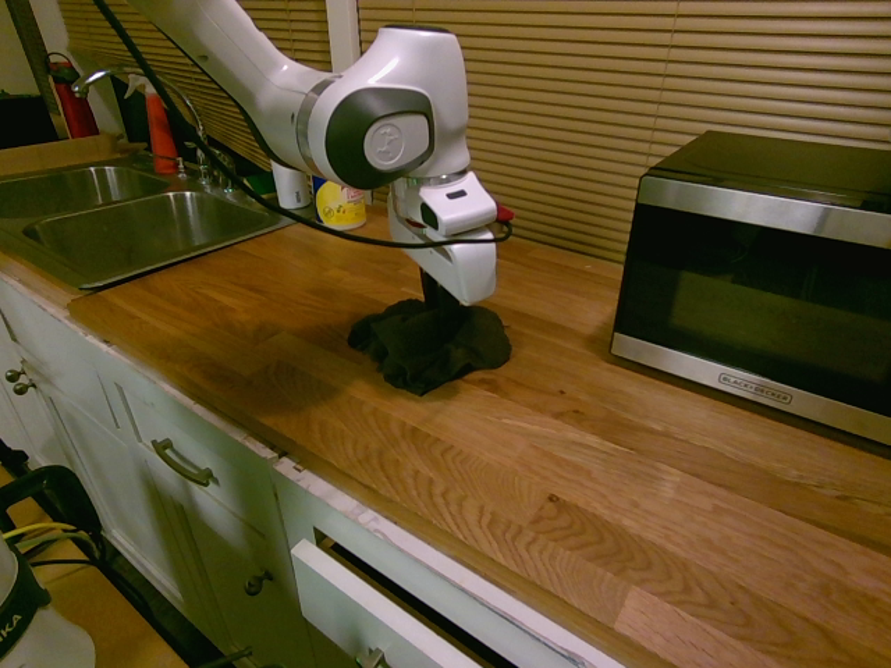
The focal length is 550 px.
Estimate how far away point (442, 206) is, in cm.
53.1
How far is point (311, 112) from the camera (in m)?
0.462
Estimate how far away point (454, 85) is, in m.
0.507
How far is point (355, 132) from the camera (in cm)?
44.9
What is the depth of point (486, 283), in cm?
55.8
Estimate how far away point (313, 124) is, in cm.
46.0
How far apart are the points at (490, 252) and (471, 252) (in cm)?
2.2
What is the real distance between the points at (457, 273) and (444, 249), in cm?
3.4
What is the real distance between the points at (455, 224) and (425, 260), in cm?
11.0
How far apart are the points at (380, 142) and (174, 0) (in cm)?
17.6
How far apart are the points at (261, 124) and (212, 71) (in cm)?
5.9
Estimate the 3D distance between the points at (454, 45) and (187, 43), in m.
0.225
